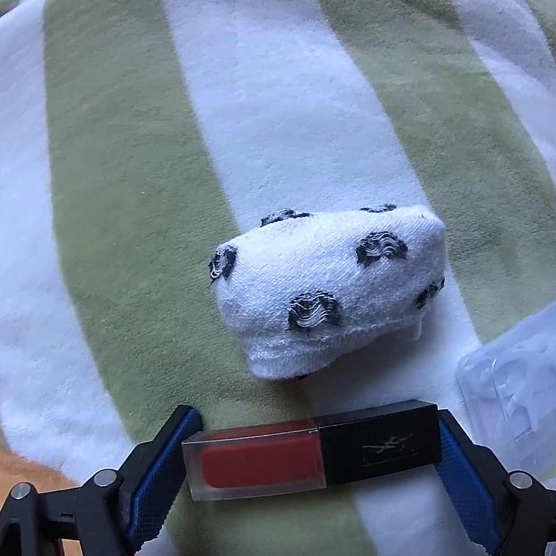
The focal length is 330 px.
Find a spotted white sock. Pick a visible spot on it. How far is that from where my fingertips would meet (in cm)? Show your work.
Where the fingertips would meet: pixel (315, 407), depth ≈ 13.1 cm
Spotted white sock: pixel (307, 287), depth ≈ 8.1 cm
Forward = object depth - fingertip depth = 8.1 - 13.1 = -5.0 cm
Right of the fingertips ≈ -0.2 cm
Down from the fingertips ≈ -4.3 cm
Straight-line distance = sqrt(forward^2 + right^2 + down^2) = sqrt((-5.0)^2 + (-0.2)^2 + (-4.3)^2) = 6.6 cm
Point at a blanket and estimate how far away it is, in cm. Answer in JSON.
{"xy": [73, 149], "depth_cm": 10.4}
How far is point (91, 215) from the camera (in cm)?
10.3
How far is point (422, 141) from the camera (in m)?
0.118
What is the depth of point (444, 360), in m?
0.115
